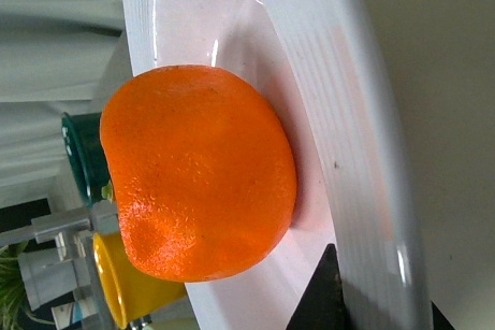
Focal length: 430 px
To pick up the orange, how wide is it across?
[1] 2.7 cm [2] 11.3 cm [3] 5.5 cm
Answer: 3
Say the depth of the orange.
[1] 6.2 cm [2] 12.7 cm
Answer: 2
